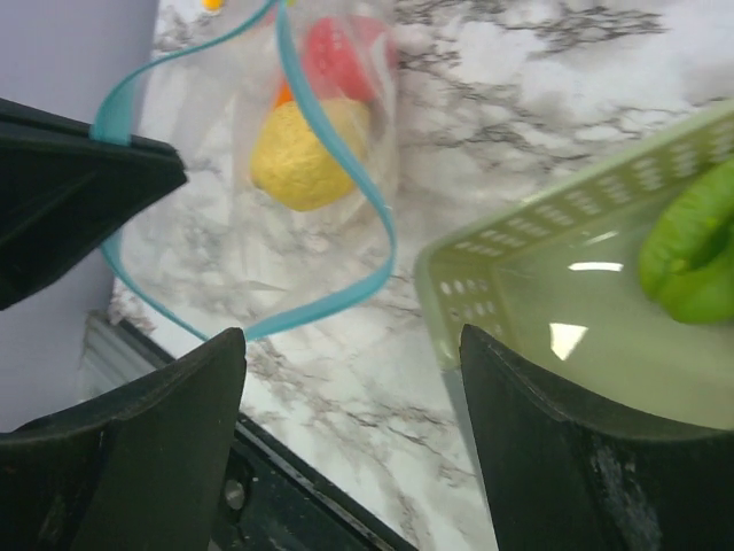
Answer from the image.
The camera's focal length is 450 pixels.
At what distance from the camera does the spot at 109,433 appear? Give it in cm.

It's roughly 7.2 centimetres from the lens.

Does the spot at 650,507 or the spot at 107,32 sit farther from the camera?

The spot at 107,32 is further.

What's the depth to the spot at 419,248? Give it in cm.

Somewhere near 33.5 centimetres.

